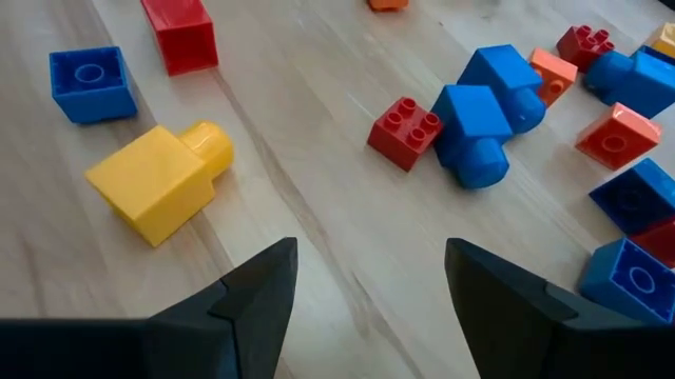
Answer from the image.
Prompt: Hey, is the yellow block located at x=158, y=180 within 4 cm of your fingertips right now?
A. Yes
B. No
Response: B. No

